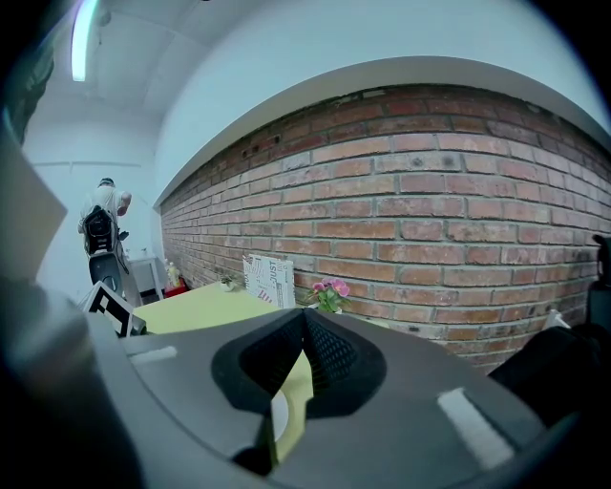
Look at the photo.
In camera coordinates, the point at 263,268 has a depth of 0.512 meters.
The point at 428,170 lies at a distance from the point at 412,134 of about 0.109 meters.
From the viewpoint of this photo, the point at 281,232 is 0.519 meters away.
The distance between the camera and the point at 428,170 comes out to 0.281 meters.
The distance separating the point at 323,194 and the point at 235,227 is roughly 0.460 meters.
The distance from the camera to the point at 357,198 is 0.381 meters.
